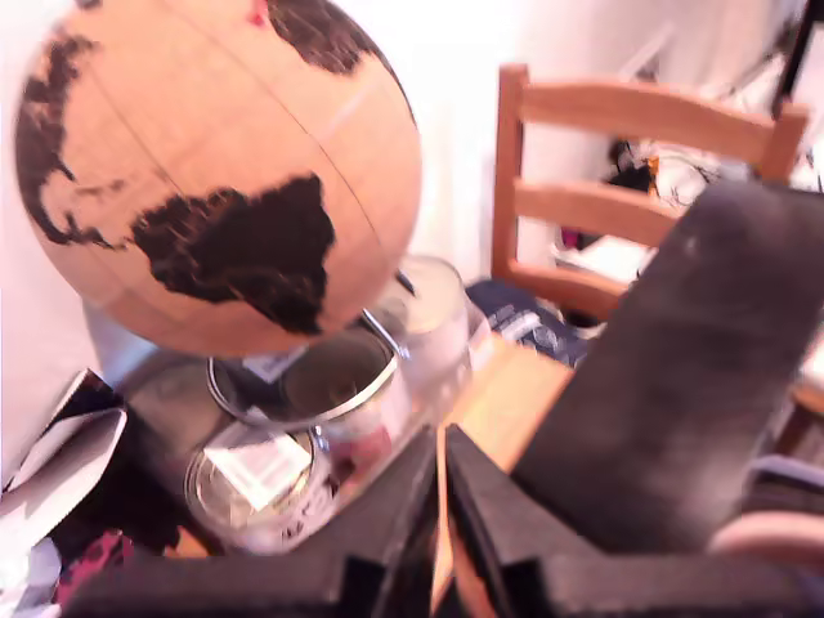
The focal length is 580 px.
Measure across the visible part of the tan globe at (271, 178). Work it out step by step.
True span ≈ 21.3 cm
Endpoints: (17, 178), (420, 178)
Apparent span = 420 - 17 = 403 px
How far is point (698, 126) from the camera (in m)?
0.596
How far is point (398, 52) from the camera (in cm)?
62.5
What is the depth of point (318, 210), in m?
0.294
